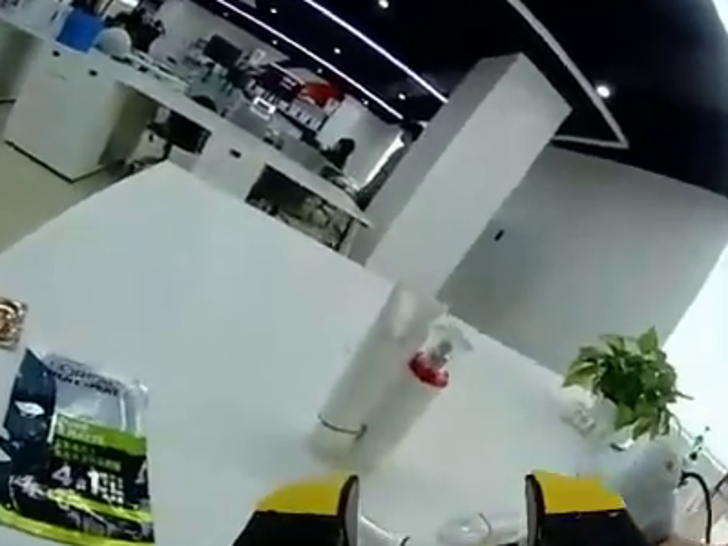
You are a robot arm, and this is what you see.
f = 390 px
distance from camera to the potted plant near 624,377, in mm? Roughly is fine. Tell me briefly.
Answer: The camera sees the potted plant near 624,377 at a depth of 845 mm.
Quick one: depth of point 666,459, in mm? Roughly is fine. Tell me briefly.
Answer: The distance from the camera to point 666,459 is 167 mm.
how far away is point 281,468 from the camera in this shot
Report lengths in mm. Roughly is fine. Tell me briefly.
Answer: Point 281,468 lies at roughly 296 mm from the camera.
